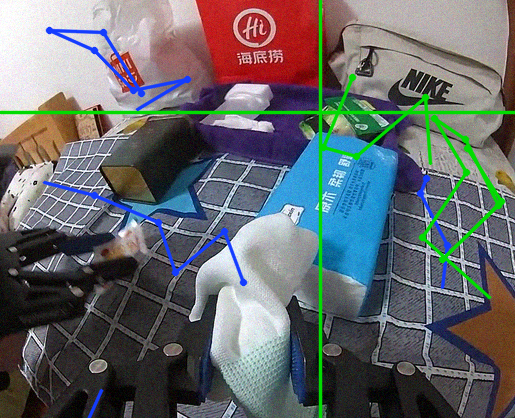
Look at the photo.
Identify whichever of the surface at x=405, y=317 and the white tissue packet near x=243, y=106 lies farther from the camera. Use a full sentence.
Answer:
When the surface at x=405, y=317 and the white tissue packet near x=243, y=106 are compared by camera distance, the farther is the white tissue packet near x=243, y=106.
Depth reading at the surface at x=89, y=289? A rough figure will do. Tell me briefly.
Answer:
The depth of the surface at x=89, y=289 is 0.14 m.
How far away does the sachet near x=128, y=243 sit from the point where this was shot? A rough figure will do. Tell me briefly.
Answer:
The sachet near x=128, y=243 sits 0.21 m from the camera.
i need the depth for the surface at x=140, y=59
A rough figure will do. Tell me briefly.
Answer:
The depth of the surface at x=140, y=59 is 0.40 m.
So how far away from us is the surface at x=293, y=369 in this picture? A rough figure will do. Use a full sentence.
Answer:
In this image, the depth of the surface at x=293, y=369 is roughly 0.07 m.
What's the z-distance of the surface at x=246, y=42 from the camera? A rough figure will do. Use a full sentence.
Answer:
The distance from the camera to the surface at x=246, y=42 is 0.41 m.
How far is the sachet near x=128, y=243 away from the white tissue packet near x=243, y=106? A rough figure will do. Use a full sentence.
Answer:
The white tissue packet near x=243, y=106 lies at a distance from the sachet near x=128, y=243 of about 0.28 m.
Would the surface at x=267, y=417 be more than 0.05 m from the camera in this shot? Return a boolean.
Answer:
True
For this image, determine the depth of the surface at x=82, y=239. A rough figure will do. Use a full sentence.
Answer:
The surface at x=82, y=239 lies at roughly 0.19 m from the camera.
